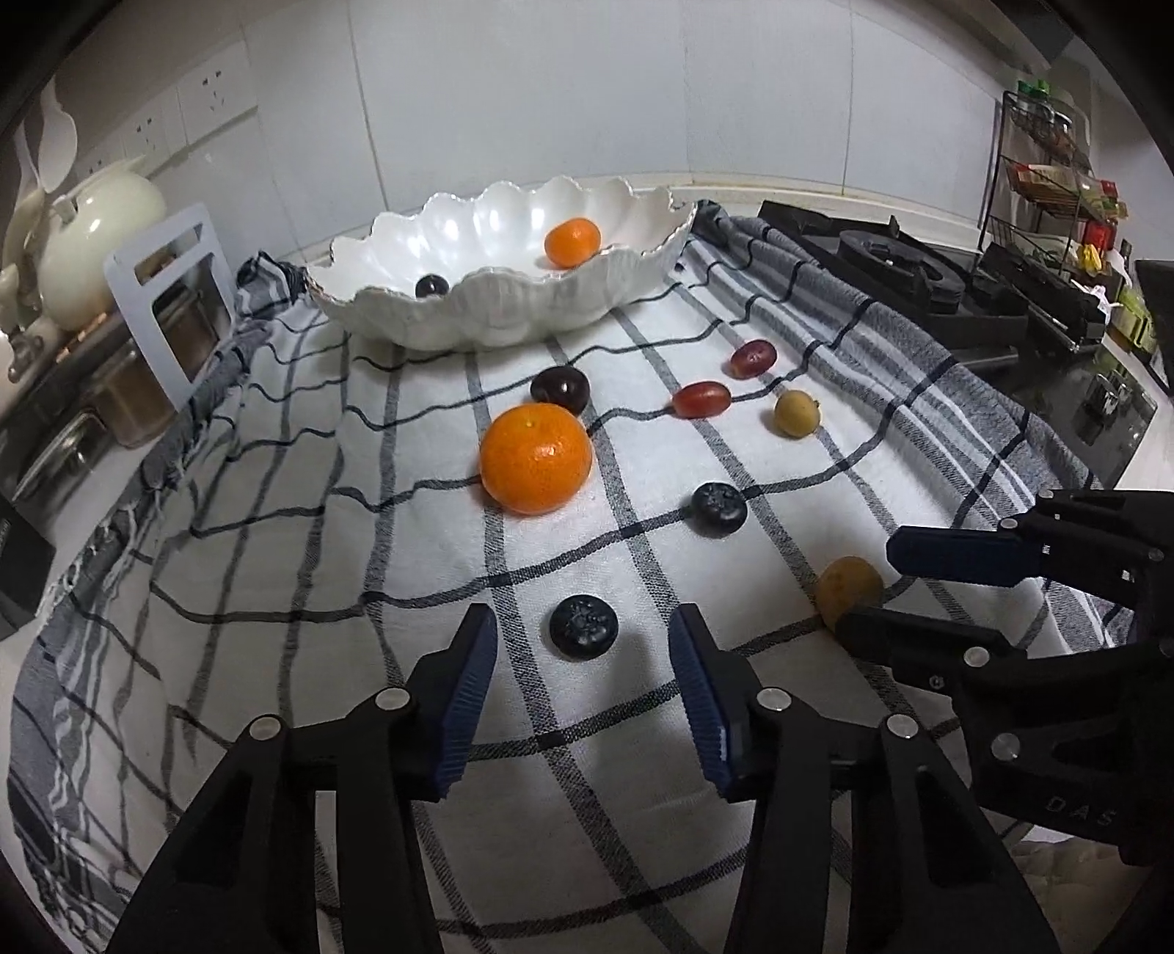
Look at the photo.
the blueberry grasp width ... 22mm.
the orange mandarin grasp width ... 46mm.
nearer the camera, the white scalloped bowl or the checked cloth ... The checked cloth.
